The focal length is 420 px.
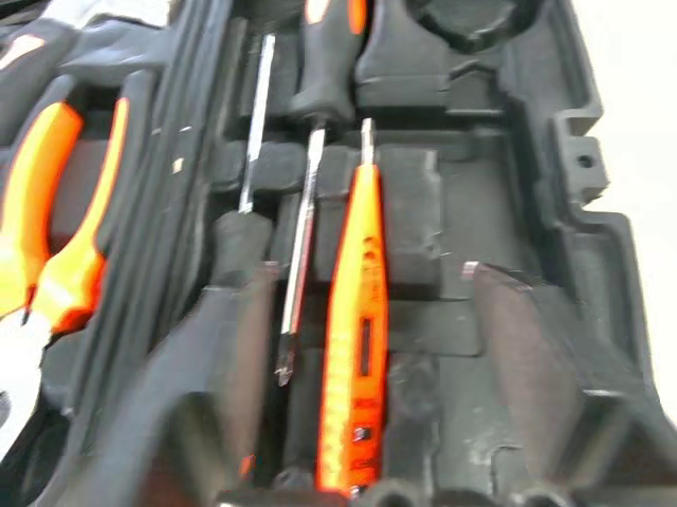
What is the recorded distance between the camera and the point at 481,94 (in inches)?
6.26

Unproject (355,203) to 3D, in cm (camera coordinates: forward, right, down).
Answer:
(13.0, 0.5, -1.6)

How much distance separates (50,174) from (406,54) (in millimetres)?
142

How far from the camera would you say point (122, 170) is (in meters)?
0.144

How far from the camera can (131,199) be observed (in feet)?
0.454

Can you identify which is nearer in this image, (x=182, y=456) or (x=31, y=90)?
(x=182, y=456)

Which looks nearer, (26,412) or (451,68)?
(26,412)

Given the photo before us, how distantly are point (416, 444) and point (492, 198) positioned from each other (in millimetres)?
89

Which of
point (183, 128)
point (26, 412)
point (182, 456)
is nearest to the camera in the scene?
point (182, 456)

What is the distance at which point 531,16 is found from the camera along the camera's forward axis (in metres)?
0.164

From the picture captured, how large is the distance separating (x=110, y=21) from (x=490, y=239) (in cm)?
18.7

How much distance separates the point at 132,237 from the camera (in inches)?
5.22

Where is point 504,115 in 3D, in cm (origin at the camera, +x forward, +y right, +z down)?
(15.7, 6.2, -5.3)

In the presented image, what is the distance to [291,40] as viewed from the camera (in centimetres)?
18.0

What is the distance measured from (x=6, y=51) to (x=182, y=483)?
0.643ft

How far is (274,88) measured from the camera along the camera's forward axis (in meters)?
0.167

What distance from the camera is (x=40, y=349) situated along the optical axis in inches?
4.98

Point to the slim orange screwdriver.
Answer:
(355, 337)
